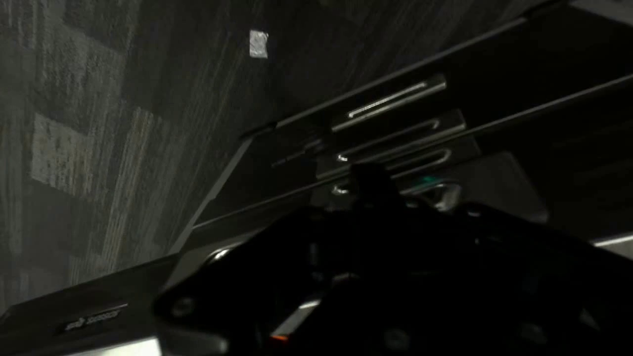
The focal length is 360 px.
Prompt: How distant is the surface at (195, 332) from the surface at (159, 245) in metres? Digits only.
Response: 1.474

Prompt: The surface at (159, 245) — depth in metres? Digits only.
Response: 1.411

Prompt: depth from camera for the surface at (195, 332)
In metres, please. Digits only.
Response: 0.077

